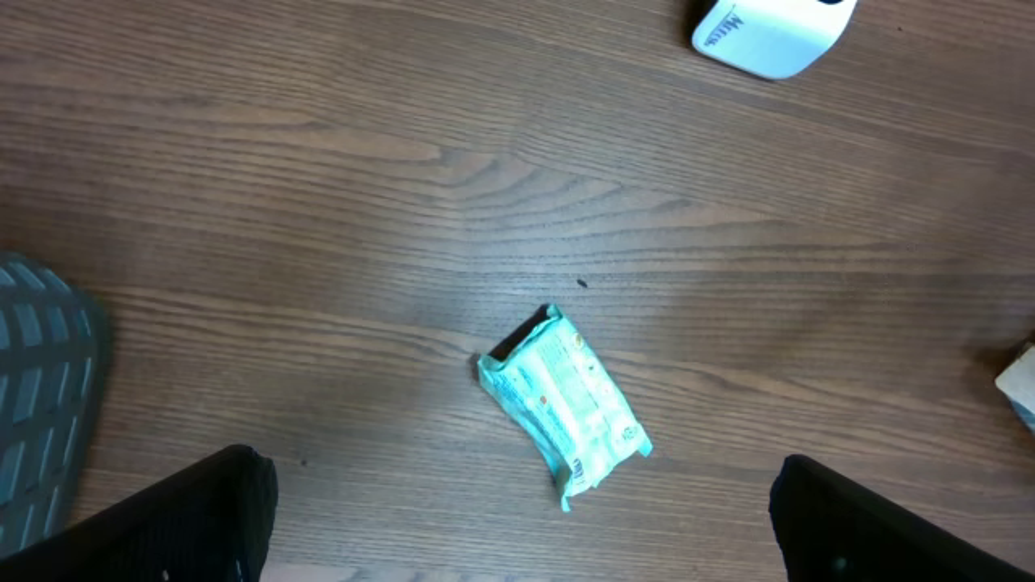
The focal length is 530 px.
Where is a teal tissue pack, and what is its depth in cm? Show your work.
Position in the image: (544, 377)
Edge pixels: (524, 429), (607, 373)
Apparent size = sqrt((607 - 524)^2 + (429 - 373)^2) = 100 px
Actual size: about 6.6 cm
Depth = focal length * actual size / apparent size = 530 * 6.6 / 100 = 35.0 cm
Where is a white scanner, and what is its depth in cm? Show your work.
Position in the image: (767, 37)
Edge pixels: (692, 39), (836, 39)
Apparent size = 836 - 692 = 144 px
Actual size: about 9.4 cm
Depth = focal length * actual size / apparent size = 530 * 9.4 / 144 = 34.6 cm
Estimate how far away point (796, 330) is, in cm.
40.8
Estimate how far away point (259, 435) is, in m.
0.331
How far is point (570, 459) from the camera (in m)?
0.344
